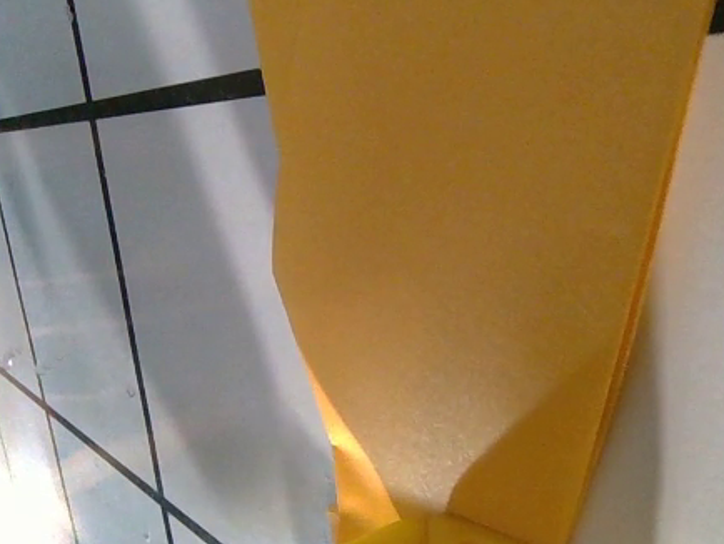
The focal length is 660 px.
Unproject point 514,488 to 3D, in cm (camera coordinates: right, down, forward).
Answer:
(1.8, 2.6, 7.7)

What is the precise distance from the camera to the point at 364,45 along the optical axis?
0.078 metres

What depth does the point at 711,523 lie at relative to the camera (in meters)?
0.059

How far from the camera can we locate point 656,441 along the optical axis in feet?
0.205

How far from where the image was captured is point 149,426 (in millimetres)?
172

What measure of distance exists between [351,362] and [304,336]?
10 millimetres

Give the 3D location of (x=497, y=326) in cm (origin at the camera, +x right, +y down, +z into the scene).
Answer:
(1.5, 0.6, 7.3)

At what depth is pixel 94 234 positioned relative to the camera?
17.2 cm

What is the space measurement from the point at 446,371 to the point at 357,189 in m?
0.025

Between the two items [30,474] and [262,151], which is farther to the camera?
[30,474]

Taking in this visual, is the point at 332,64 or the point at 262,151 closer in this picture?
the point at 332,64

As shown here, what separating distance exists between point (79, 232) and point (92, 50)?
0.171 feet

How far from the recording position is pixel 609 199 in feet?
0.200

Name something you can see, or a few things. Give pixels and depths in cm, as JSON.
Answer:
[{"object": "paper", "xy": [484, 154], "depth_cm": 6.9}]

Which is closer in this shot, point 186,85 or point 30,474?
point 186,85

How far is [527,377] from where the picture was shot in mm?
72

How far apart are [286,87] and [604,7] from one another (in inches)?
1.84

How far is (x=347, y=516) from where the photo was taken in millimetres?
103
